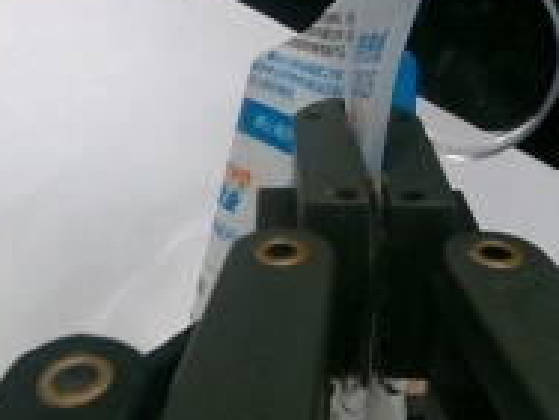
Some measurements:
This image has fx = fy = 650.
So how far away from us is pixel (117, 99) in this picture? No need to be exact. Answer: 41 cm
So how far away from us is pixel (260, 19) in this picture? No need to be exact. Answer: 53 cm
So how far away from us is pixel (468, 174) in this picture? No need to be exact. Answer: 44 cm
